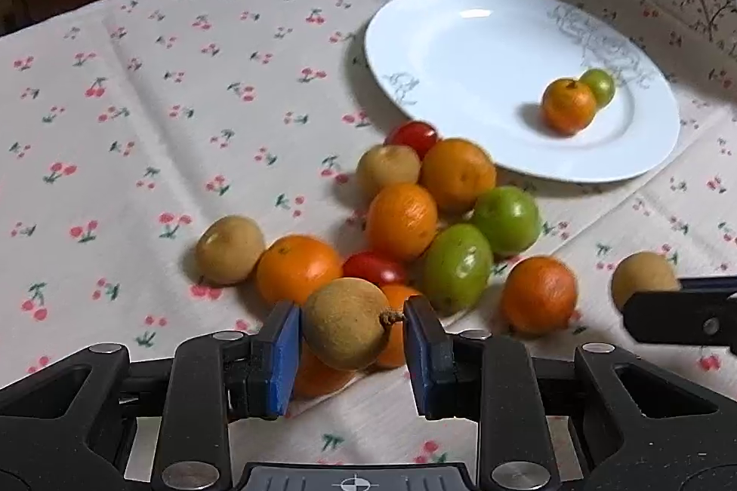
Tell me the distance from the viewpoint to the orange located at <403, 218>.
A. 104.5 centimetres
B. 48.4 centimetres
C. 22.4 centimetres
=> C
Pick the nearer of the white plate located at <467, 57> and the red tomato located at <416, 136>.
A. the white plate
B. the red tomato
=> B
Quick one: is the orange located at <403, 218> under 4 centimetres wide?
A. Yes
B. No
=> A
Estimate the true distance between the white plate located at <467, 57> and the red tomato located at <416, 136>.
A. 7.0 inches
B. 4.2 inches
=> B
